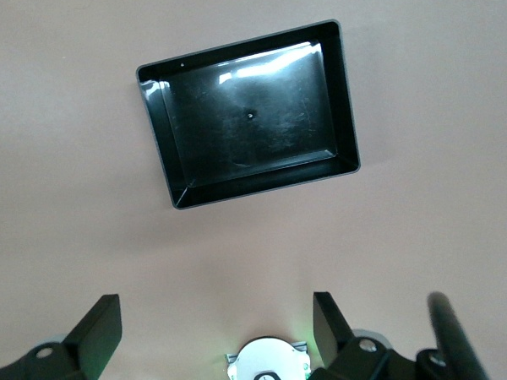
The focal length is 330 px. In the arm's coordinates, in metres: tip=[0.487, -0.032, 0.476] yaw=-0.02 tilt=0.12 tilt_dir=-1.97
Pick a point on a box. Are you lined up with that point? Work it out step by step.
Box: at (160, 139)
Where the gripper would land: (241, 153)
Gap right in the picture ≈ -0.135 m
Gap up in the picture ≈ 0.034 m
Picture right, in the arm's axes = (cos(yaw), sin(yaw)) = (cos(-0.02), sin(-0.02)) = (1.000, -0.020)
Picture up, in the arm's axes = (-sin(yaw), cos(yaw)) = (0.020, 1.000)
Move = gap right · picture right + gap up · picture up = -0.135 · (1.000, -0.020) + 0.034 · (0.020, 1.000) = (-0.134, 0.037) m
Target = tip + move = (0.487, -0.032) + (-0.134, 0.037) = (0.353, 0.005) m
Distance to move = √((-0.134)² + 0.037²) = 0.139 m
Lined up (within 0.02 m)? 0.139 ≥ 0.02, so no
